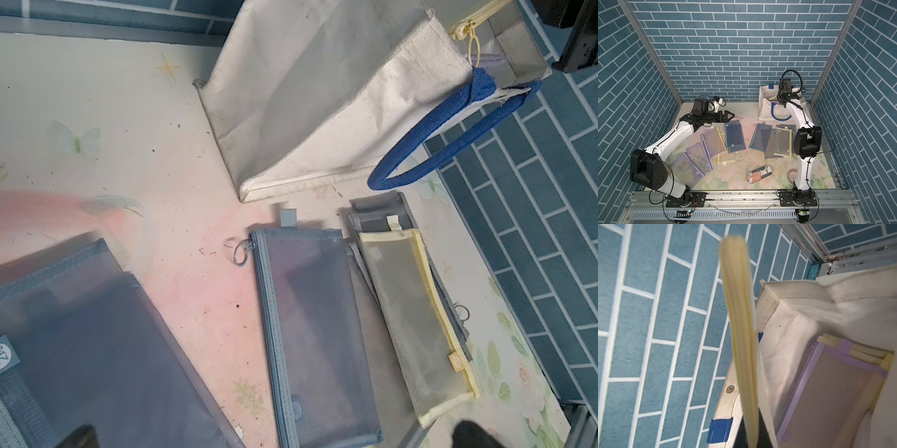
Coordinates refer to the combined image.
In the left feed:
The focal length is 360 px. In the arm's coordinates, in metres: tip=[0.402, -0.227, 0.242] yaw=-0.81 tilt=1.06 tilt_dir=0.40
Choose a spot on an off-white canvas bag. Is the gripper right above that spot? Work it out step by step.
Off-white canvas bag: at (328, 65)
Going straight down, the gripper lands at: (115, 427)
Error right in the image ≈ 0.097 m
Error up in the image ≈ 0.260 m
Image right, in the arm's axes = (cos(yaw), sin(yaw)) = (cos(-0.81), sin(-0.81)) = (0.689, -0.724)
Image up, in the arm's axes = (-sin(yaw), cos(yaw)) = (0.724, 0.689)
Move = error right × image right + error up × image up = 0.097 × (0.689, -0.724) + 0.260 × (0.724, 0.689) = (0.255, 0.109) m
Target = tip + move = (0.402, -0.227) + (0.255, 0.109) = (0.657, -0.118) m
Distance to move = √(0.255² + 0.109²) = 0.277 m
Lined up (within 0.02 m)? 0.277 ≥ 0.02, so no
